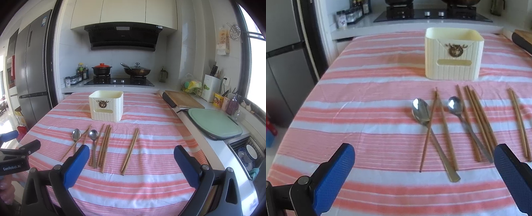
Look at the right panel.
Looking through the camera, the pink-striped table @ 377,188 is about 25 cm away.
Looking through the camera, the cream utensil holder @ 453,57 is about 41 cm away.
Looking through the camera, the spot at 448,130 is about 32 cm away.
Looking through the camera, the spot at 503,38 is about 73 cm away.
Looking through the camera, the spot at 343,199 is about 24 cm away.
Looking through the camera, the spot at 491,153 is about 26 cm away.
